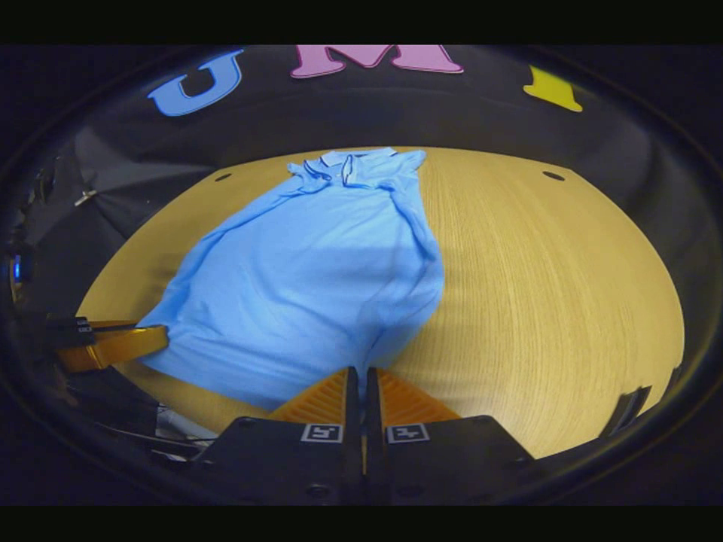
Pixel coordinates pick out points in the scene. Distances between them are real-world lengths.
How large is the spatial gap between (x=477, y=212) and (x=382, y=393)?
0.289 m

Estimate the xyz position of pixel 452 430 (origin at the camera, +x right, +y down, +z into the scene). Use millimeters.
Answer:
(35, 67, 59)

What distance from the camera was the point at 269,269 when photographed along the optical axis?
0.236m

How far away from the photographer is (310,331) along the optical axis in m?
0.182

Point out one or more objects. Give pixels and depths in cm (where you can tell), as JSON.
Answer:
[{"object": "shirt", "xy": [307, 286], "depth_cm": 21.7}, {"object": "table", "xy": [554, 300]}]

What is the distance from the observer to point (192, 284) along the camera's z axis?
0.752ft

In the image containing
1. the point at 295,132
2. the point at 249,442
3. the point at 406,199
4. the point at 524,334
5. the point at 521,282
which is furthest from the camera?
the point at 295,132

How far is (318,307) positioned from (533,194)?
45.6 centimetres

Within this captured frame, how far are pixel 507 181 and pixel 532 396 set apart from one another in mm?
448

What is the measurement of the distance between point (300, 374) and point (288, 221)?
234 millimetres

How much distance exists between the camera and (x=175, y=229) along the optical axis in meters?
0.400

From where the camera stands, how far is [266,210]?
33.5 centimetres

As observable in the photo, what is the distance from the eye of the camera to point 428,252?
227 millimetres

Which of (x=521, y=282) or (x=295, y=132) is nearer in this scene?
(x=521, y=282)

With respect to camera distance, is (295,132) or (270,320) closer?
(270,320)

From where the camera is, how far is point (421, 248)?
237mm

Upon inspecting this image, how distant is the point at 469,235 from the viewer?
24.9 cm

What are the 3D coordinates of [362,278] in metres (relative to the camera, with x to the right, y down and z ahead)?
(0.001, 0.008, 0.219)
